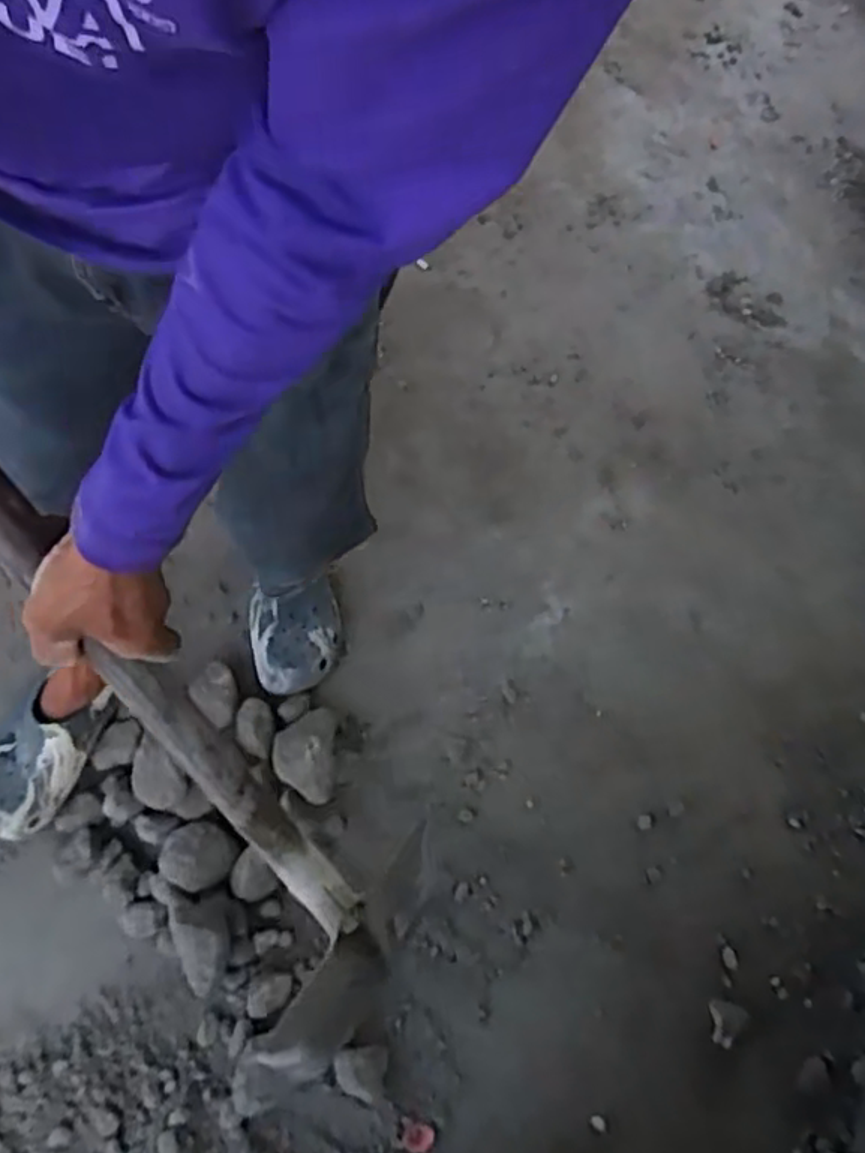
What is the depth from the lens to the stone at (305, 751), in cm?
105.3
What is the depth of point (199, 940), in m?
0.918
